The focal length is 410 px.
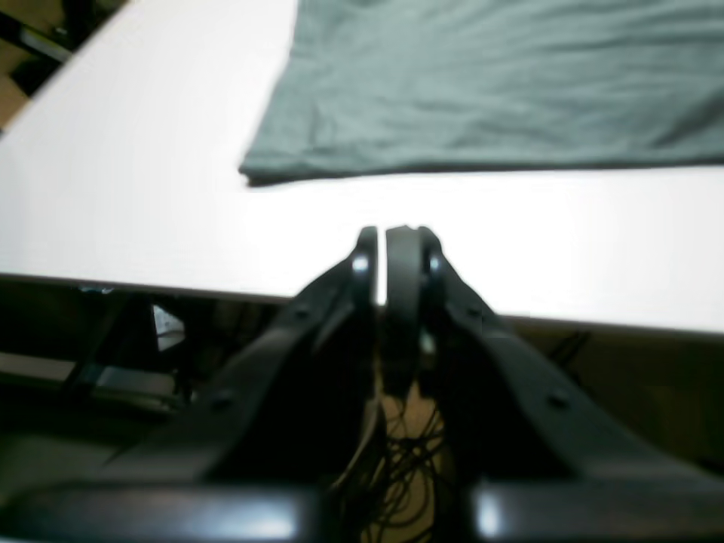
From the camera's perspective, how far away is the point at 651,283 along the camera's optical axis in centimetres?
14.4

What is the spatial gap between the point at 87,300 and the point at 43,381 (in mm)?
163

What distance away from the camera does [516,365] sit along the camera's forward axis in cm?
7.0

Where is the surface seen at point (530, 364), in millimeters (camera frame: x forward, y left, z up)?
(70, -30, -16)

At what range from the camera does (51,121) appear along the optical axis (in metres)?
0.328

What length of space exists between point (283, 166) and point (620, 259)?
163mm

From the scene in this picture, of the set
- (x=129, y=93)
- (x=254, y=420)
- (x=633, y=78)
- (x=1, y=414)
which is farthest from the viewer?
(x=1, y=414)

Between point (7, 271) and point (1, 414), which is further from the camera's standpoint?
point (1, 414)

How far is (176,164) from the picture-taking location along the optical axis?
25.4 centimetres

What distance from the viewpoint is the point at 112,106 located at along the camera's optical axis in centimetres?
31.8

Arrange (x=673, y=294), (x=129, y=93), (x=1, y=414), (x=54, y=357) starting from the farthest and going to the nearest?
(x=1, y=414), (x=54, y=357), (x=129, y=93), (x=673, y=294)

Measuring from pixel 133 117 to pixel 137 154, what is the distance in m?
0.050

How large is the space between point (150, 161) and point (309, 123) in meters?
0.106

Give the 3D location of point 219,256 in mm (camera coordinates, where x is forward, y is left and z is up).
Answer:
(203, 67, 7)

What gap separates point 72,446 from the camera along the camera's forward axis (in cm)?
111.5

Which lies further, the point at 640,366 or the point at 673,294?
the point at 640,366

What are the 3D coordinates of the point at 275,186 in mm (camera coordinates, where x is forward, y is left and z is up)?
(221, 45, 45)

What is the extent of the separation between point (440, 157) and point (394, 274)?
12.1 centimetres

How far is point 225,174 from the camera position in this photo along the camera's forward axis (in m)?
0.237

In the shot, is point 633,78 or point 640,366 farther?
point 640,366

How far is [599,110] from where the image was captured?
192 mm

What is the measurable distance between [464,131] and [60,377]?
31.77 inches

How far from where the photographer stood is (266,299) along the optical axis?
0.602ft
